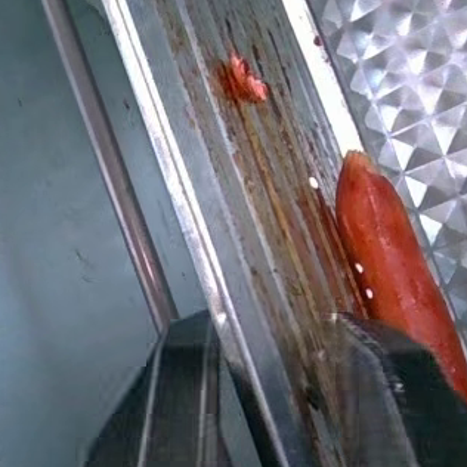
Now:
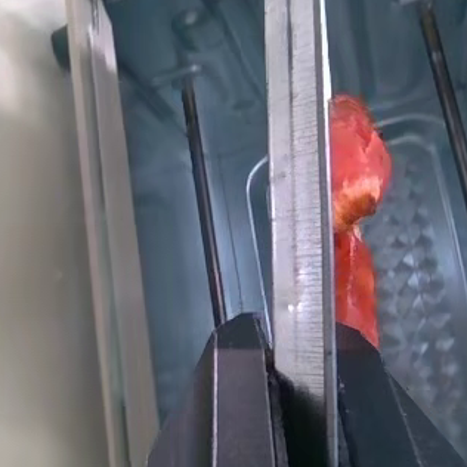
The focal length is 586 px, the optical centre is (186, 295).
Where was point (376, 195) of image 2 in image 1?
moved
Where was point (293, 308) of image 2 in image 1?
moved
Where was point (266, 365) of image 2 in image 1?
on the gripper
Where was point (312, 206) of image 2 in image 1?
moved
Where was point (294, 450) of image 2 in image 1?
on the gripper
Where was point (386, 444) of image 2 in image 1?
on the gripper
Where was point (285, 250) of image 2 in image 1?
moved
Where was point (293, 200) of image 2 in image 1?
moved
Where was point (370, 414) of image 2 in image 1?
on the gripper
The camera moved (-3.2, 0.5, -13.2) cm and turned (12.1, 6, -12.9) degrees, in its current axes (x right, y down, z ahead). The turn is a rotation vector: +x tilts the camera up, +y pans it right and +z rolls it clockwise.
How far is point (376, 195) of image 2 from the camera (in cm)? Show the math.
Same point in image 1: it moved, so can't triangulate
Depth: about 13.6 cm
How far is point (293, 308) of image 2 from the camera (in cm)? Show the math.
Same point in image 1: it moved, so can't triangulate
Depth: about 7.0 cm
